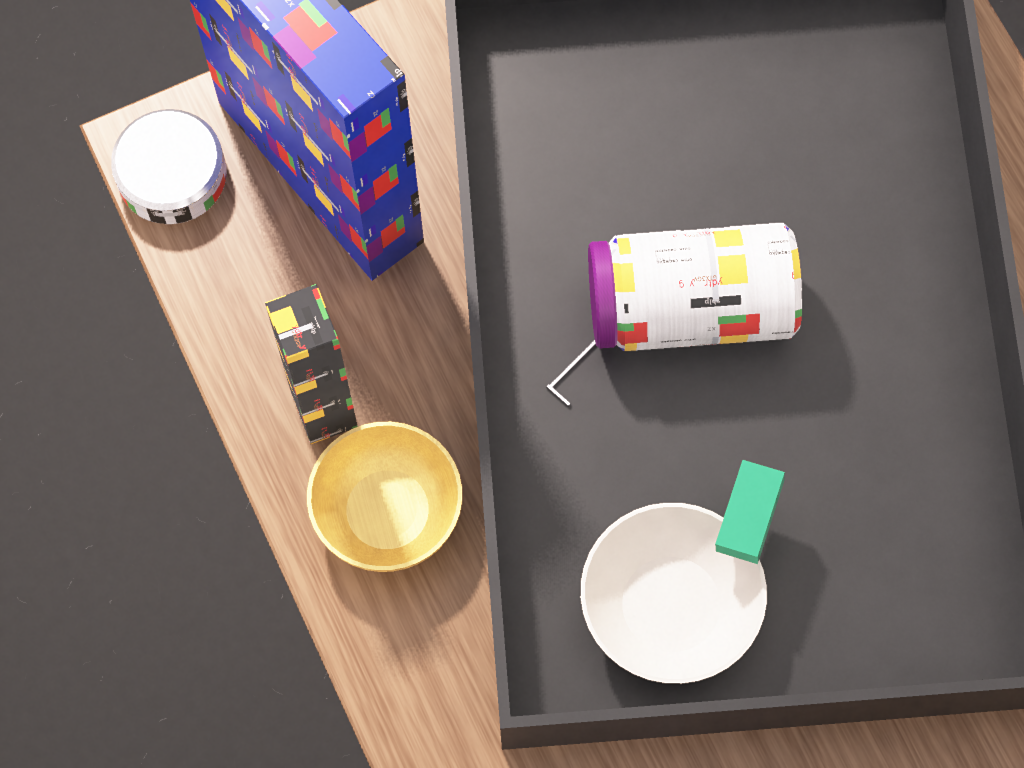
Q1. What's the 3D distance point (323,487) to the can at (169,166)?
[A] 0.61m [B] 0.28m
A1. B

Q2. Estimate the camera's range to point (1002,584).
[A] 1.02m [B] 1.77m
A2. B

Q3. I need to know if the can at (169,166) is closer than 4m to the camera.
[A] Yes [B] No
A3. A

